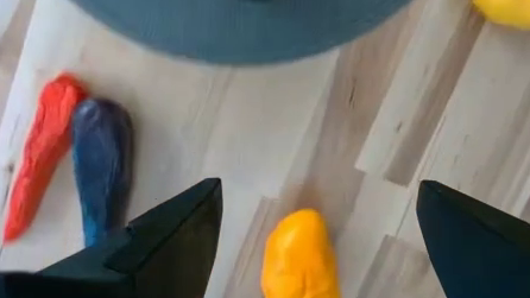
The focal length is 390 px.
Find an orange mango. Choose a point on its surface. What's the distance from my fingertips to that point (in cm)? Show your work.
Where the fingertips would meet: at (328, 198), depth ≈ 11.0 cm
Orange mango: at (302, 270), depth ≈ 25.4 cm
Forward = object depth − fingertip depth = 25.4 − 11.0 = 14.4 cm
Right of the fingertips ≈ -0.4 cm
Down from the fingertips ≈ 7.2 cm
Distance = √(forward² + right² + down²) = √(14.4² + (-0.4)² + 7.2²) = 16.1 cm
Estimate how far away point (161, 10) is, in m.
0.28
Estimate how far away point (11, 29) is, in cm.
28.6
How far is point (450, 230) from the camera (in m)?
0.09
